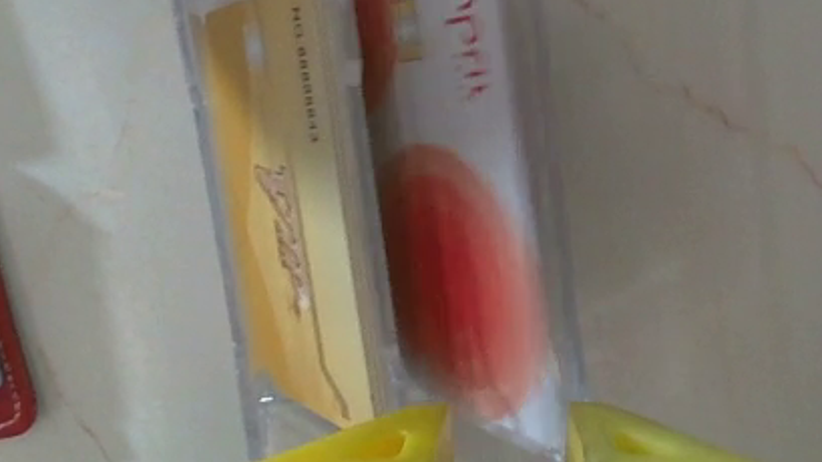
Question: When shrinking the frame from the right edge only, which survives the crop longest, the red-faced card at (465, 242) or the yellow-orange card at (284, 242)?
Answer: the yellow-orange card

Question: Of the two ends of the x-interval covering the yellow-orange card at (284, 242) and the red-faced card at (465, 242), which, right or left, is set by the red-faced card at (465, 242)?
Answer: right

